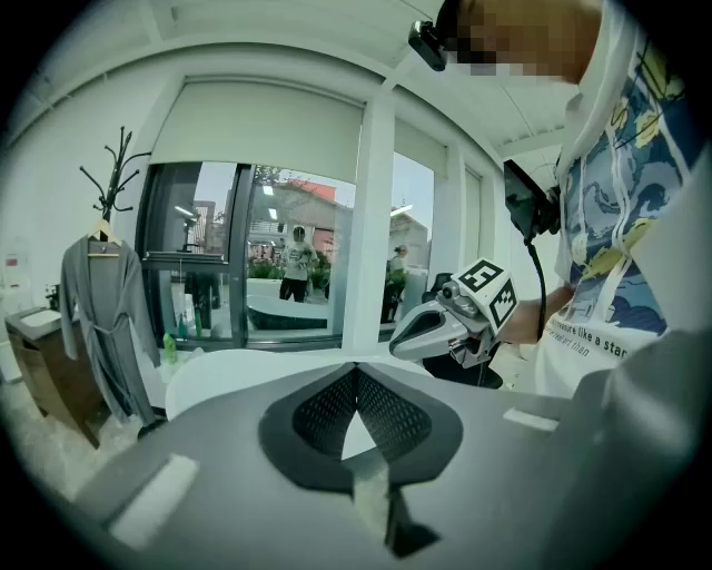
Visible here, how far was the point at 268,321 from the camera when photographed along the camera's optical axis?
1.176m

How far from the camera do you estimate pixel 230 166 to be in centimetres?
82.5

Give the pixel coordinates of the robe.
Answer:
(102, 324)

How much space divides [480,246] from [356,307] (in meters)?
1.874

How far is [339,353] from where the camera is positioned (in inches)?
48.68

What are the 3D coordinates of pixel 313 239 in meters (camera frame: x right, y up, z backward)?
(-0.320, 0.316, -1.199)

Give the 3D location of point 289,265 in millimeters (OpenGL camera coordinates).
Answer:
(-485, 125, -1171)

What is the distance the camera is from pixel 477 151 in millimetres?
1398

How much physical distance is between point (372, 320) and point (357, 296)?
0.205 metres

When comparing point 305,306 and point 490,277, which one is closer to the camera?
point 490,277

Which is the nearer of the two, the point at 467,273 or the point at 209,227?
the point at 467,273

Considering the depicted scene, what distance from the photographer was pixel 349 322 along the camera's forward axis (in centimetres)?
114.0

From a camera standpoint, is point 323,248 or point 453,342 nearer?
point 453,342

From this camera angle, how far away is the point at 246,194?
2.898 feet

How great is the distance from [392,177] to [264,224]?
927 mm

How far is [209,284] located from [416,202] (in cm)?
186.4

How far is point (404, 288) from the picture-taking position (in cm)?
163.1

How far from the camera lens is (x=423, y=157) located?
4.153ft
